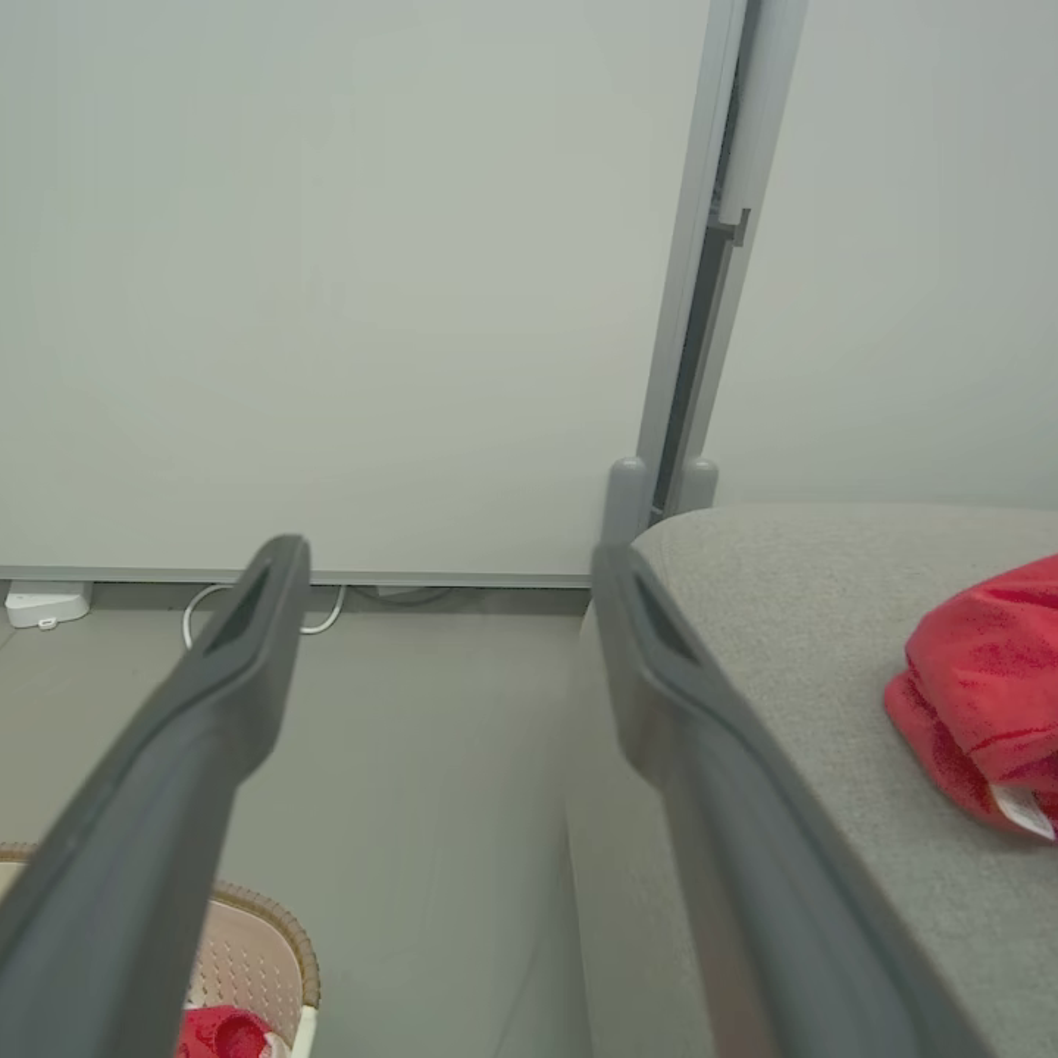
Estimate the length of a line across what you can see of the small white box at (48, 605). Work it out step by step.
Actual size ~ 9.7 cm
Edge pixels: (6, 604), (88, 606)
Apparent size = sqrt((88 - 6)**2 + (606 - 604)**2) = 82 px
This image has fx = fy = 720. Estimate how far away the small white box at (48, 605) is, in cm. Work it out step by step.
Depth = focal length * actual size / apparent size = 720 * 9.7 / 82 = 85.2 cm
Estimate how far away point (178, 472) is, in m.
0.793
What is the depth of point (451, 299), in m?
0.691
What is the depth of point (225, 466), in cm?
78.9
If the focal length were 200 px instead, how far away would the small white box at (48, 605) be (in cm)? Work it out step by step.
Depth = focal length * actual size / apparent size = 200 * 9.7 / 82 = 23.7 cm
